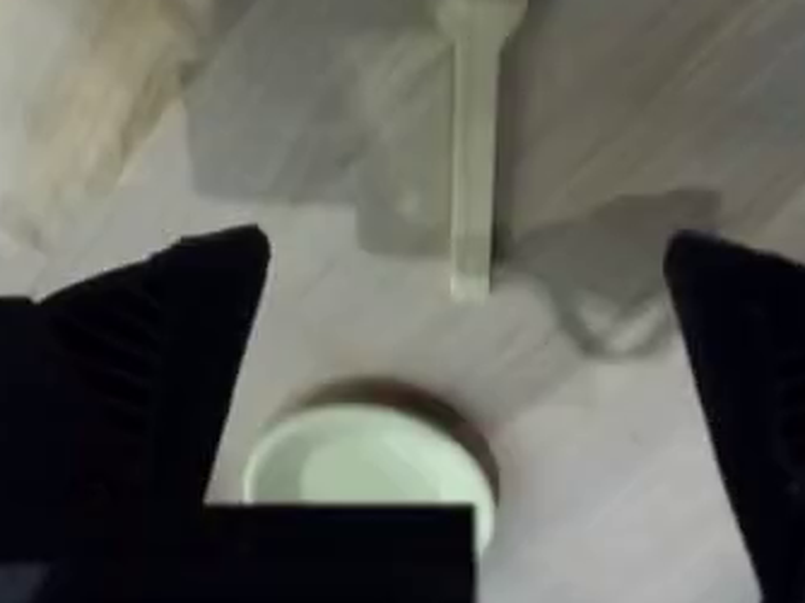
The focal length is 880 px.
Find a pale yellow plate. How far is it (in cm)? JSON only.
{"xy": [345, 454], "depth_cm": 27.8}
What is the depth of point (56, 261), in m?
0.261
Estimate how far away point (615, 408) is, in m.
0.266
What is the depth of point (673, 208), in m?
0.237
